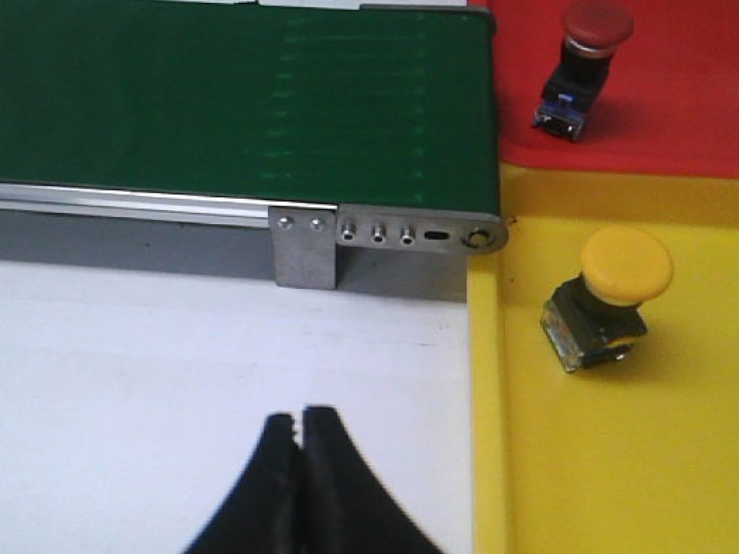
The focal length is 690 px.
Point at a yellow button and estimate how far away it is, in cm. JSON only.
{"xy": [626, 264], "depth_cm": 29.6}
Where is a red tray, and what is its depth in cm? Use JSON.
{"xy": [670, 114], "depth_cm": 44.8}
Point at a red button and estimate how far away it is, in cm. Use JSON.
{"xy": [598, 23], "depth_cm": 38.3}
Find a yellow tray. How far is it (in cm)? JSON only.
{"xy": [614, 467], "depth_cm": 32.4}
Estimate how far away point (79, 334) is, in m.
0.378
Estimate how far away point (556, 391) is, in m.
0.346
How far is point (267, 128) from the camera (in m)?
0.361
